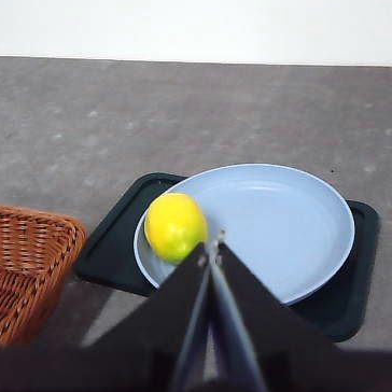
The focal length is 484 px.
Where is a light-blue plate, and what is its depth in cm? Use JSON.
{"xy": [289, 227], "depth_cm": 46.2}
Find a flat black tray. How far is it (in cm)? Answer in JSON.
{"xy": [111, 238], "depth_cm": 49.2}
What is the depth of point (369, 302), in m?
0.40
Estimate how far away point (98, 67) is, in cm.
89.0
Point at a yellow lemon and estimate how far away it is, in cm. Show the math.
Location: (174, 225)
Opposite edges: (150, 246), (197, 204)
Size in pixels = √((197 - 150)² + (246 - 204)²) = 63 px
Real size ≈ 5.5 cm
Depth = focal length · real size / size in pixels = 484 · 5.5 / 63 = 42.3 cm
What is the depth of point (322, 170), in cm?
55.1
